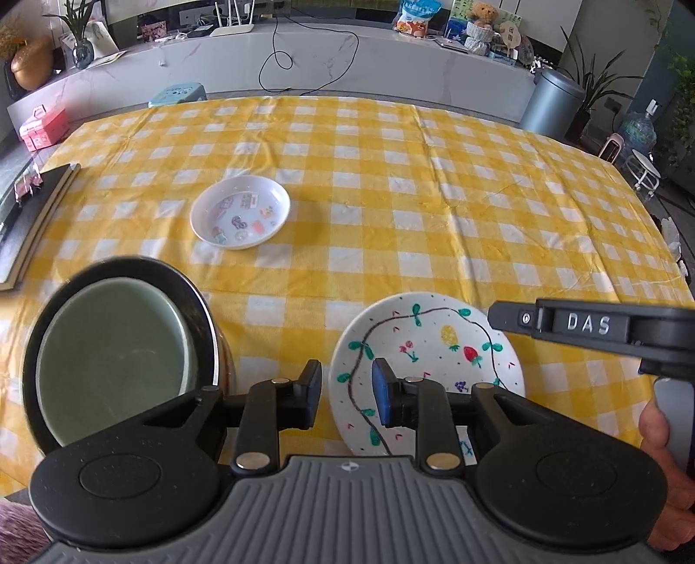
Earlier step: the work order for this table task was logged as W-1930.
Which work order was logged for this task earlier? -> W-1930
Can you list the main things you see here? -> I can see plates, a green bowl in a dark round container, a checkered tablecloth, a bin, potted plants and a gripper.
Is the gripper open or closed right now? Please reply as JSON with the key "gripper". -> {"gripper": "open"}
If I'm looking through this camera, how far away is pixel (315, 220)? [millimetres] A rough figure will do. Format: JSON -> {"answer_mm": 305}
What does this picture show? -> A black gripper reaches over a table with a yellow and white checkered cloth, where decorated plates and a green bowl are set out, with a white counter and plants behind.
I wonder if pixel (502, 89) is further away from the camera than the vine seen at (416, 313). Format: JSON -> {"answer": true}
